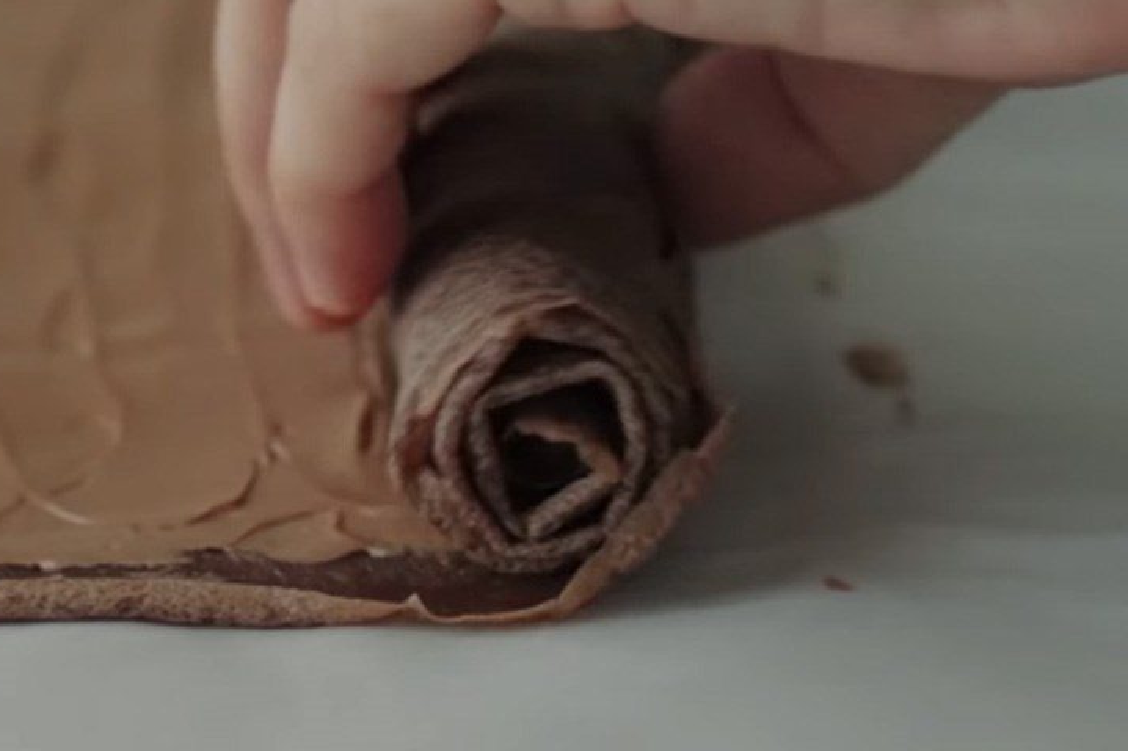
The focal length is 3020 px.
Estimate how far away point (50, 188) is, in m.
0.473
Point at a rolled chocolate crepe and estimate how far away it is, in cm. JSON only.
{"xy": [540, 300], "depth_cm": 38.6}
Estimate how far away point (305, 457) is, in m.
0.412
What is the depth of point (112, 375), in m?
0.427
